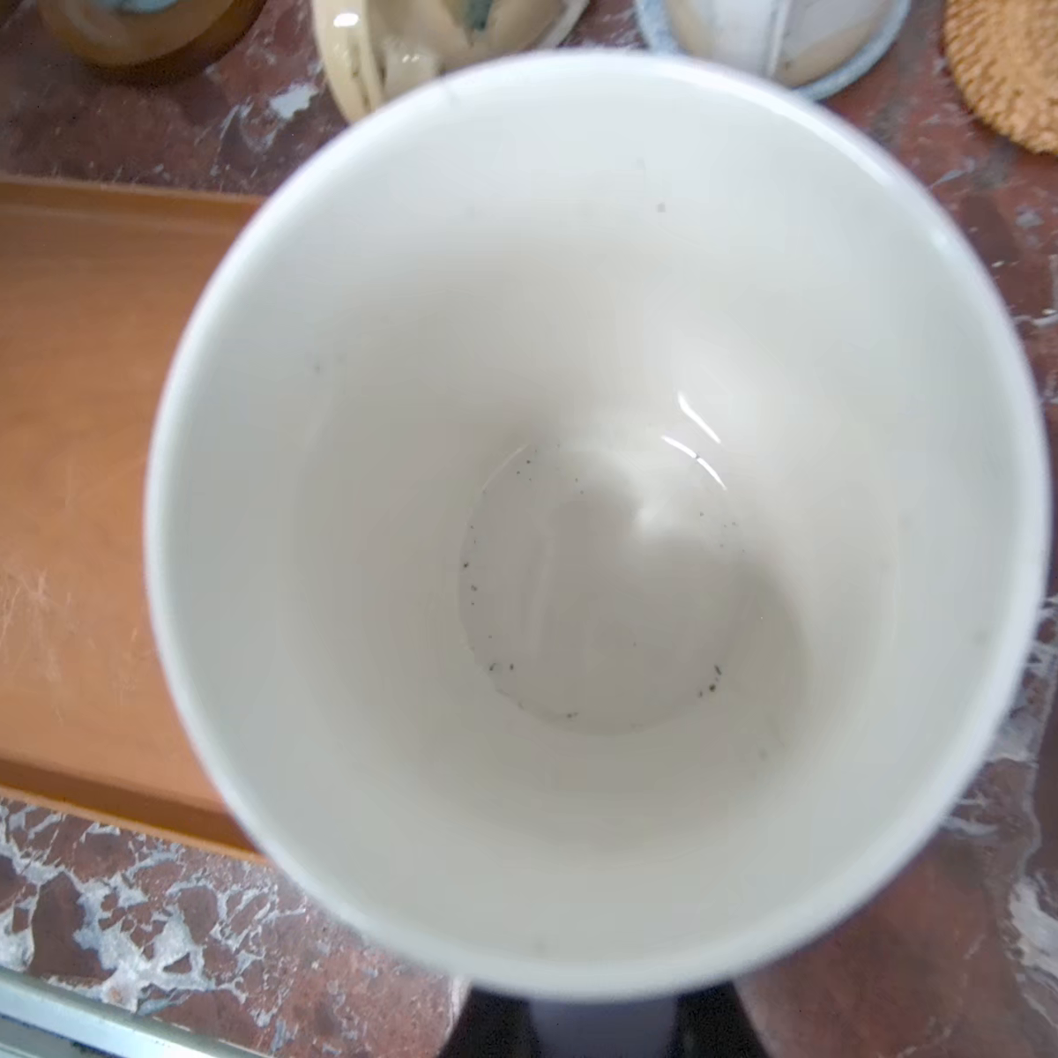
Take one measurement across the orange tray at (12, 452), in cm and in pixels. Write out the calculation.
Real size ≈ 24.0 cm
Edge pixels: (12, 795), (13, 178)
Apparent size = √((13 - 12)² + (795 - 178)²) = 617 px
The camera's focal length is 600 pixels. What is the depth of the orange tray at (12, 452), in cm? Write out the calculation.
Depth = focal length · real size / apparent size = 600 · 24.0 / 617 = 23.3 cm
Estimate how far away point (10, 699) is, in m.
0.227
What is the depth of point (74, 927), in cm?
21.4
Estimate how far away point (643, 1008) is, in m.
0.062
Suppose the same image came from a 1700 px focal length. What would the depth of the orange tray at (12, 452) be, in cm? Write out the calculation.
Depth = focal length · real size / apparent size = 1700 · 24.0 / 617 = 66.1 cm
